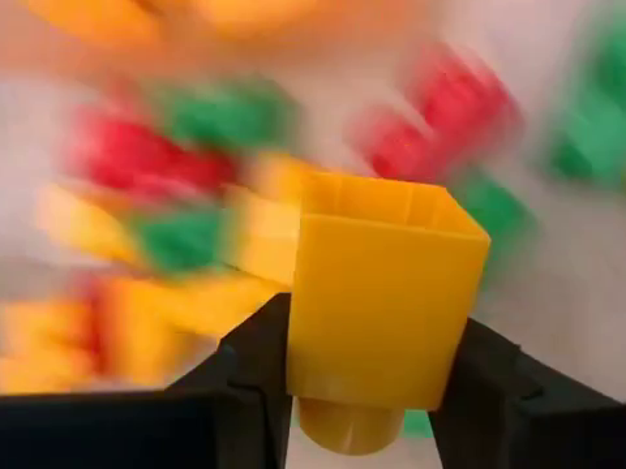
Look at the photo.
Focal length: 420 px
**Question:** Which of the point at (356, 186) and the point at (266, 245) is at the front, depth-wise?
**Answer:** point at (356, 186)

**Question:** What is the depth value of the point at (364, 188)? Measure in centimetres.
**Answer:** 10

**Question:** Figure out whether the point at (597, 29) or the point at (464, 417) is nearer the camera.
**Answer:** point at (464, 417)

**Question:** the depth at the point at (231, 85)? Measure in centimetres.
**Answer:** 25

